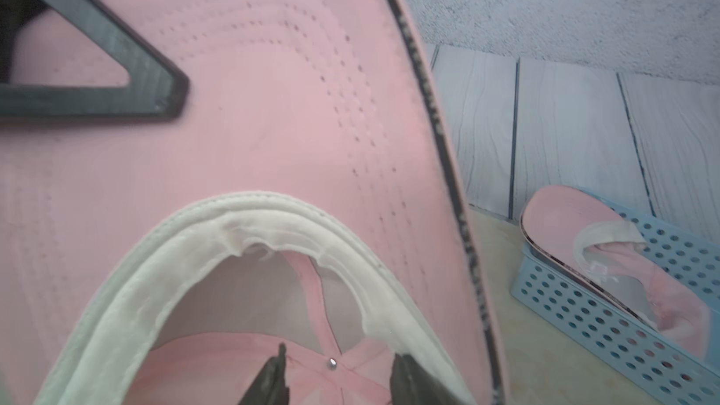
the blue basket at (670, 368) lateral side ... right
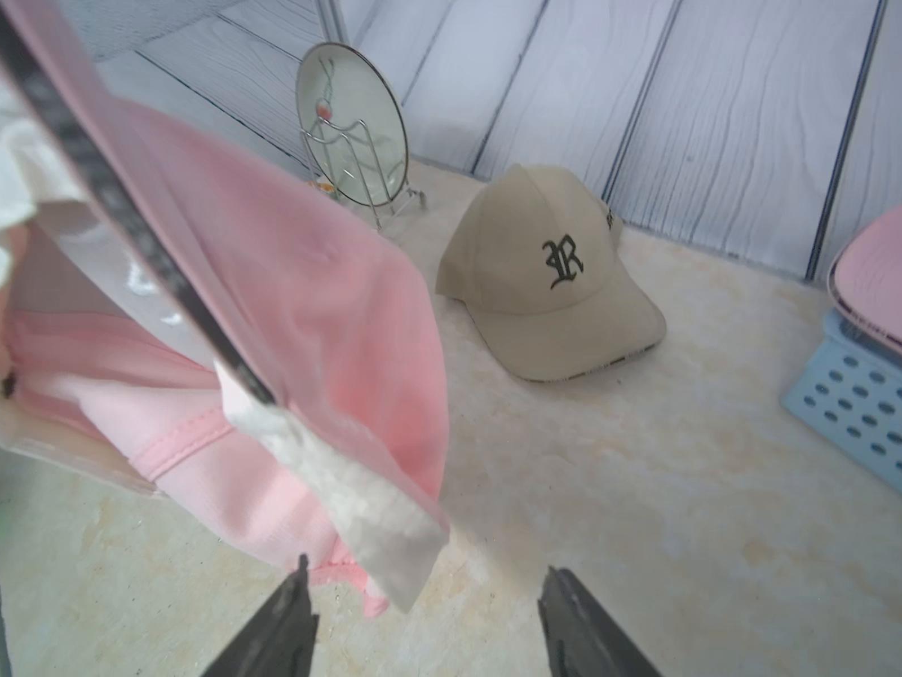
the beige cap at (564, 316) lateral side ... right
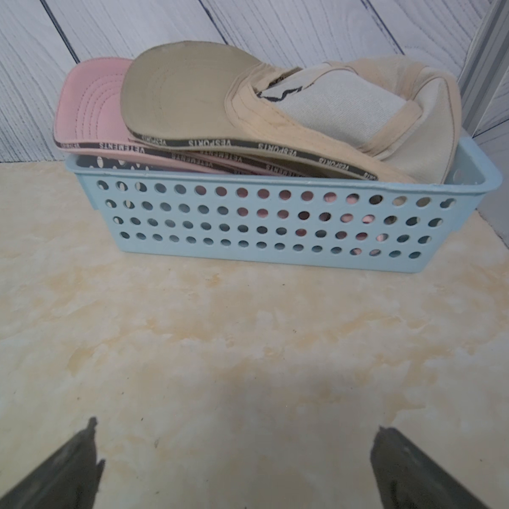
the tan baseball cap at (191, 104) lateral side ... left
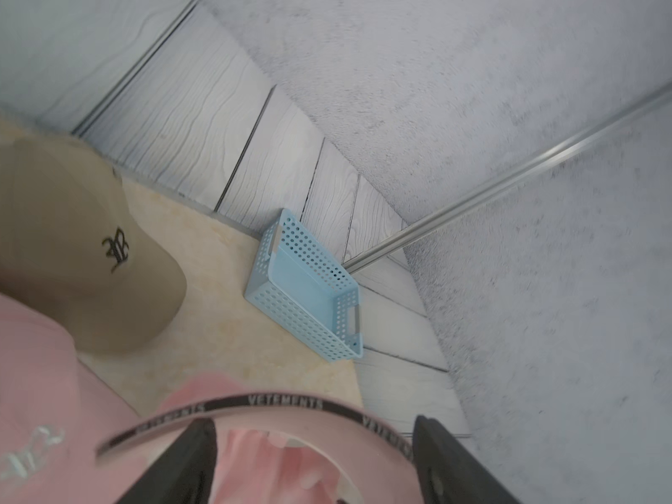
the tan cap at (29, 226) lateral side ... left
